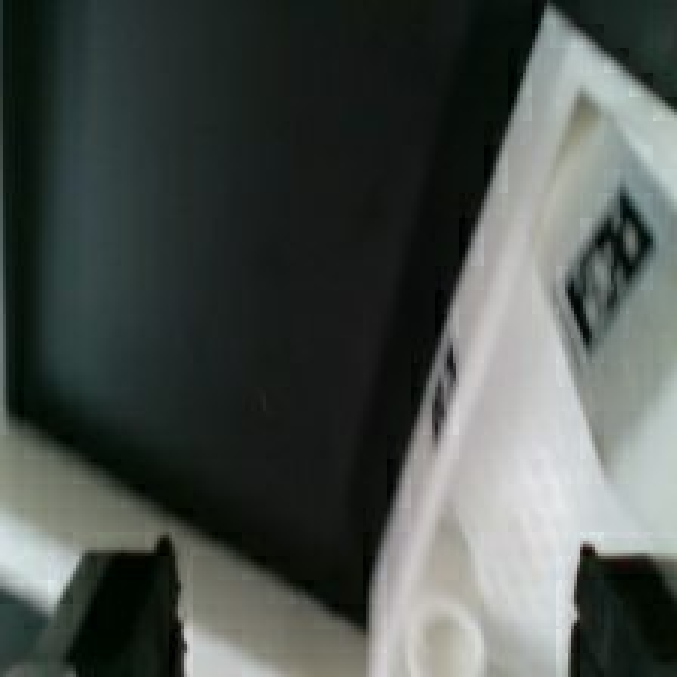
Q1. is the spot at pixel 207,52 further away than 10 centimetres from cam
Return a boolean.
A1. True

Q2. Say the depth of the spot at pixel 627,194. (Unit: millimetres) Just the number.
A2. 123

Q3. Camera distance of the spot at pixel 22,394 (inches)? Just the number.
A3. 9.1

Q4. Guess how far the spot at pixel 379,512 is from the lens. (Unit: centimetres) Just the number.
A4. 22.8

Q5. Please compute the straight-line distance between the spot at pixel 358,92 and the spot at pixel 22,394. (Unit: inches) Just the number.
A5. 7.1

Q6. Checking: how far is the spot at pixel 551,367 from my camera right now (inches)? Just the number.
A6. 7.7

